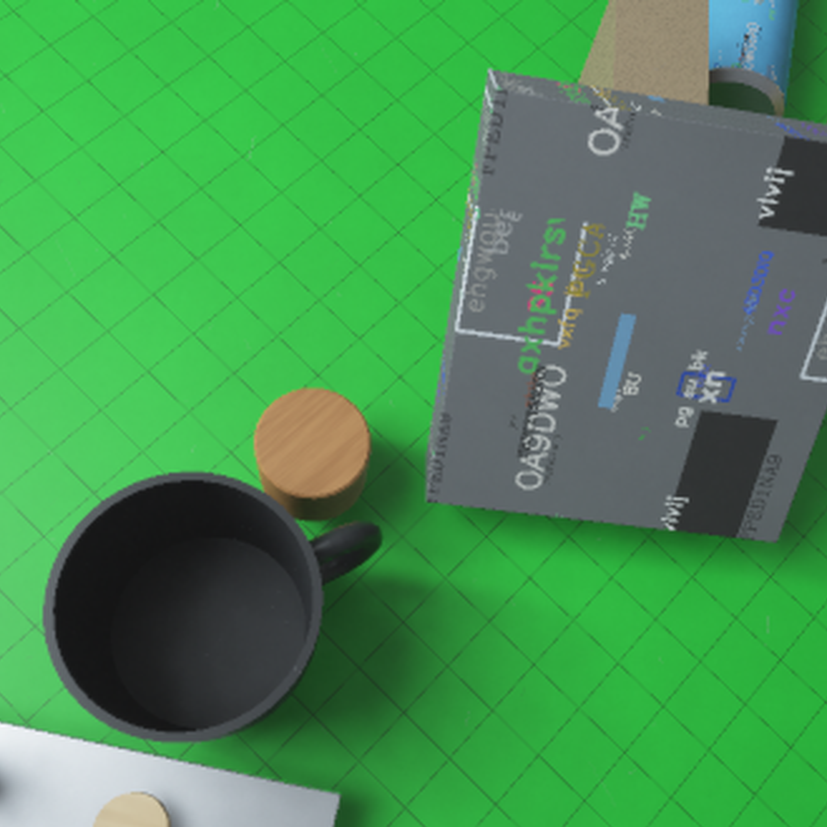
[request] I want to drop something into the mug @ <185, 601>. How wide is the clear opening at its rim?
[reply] approximately 0.084 m
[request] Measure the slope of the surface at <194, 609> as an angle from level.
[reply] approximately 0°
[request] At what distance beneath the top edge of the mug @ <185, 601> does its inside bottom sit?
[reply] approximately 0.077 m
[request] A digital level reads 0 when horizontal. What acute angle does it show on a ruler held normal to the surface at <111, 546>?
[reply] approximately 2°
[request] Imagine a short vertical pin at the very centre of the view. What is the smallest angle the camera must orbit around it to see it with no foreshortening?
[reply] approximately 70°
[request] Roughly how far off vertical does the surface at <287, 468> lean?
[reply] approximately 89°
